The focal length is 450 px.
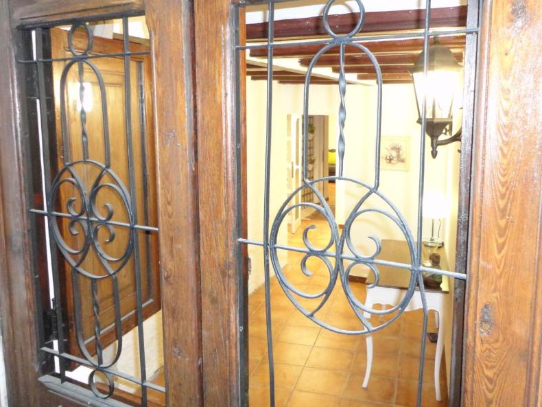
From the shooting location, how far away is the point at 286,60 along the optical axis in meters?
3.81

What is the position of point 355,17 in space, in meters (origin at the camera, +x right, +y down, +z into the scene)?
(0.36, -0.79, 1.86)

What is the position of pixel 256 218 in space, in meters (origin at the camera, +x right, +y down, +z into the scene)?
(-0.15, 0.16, 4.96)

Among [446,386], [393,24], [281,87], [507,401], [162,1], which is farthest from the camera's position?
[281,87]

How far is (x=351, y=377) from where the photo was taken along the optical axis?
3.55 metres

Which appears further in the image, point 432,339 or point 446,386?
point 432,339

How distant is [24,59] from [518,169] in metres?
1.38

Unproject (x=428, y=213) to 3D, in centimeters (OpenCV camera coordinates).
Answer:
(131, 8, 371)

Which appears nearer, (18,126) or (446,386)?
(18,126)

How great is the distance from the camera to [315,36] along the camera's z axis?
7.14ft

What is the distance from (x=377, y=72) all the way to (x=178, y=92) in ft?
1.59

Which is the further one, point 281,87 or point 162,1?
point 281,87

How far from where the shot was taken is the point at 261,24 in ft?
7.13

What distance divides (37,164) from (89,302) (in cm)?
119

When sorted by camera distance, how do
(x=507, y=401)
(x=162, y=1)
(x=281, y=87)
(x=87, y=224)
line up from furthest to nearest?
(x=281, y=87) > (x=87, y=224) > (x=162, y=1) > (x=507, y=401)

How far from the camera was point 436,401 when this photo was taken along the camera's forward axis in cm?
322

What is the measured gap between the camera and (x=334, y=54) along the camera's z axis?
304cm

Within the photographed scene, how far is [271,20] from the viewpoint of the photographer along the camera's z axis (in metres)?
1.01

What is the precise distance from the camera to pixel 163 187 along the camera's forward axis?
115 cm

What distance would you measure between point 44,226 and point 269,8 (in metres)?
1.03

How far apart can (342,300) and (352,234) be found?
1316mm

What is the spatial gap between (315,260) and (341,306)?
1.57 meters

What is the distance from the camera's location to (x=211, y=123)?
108 cm
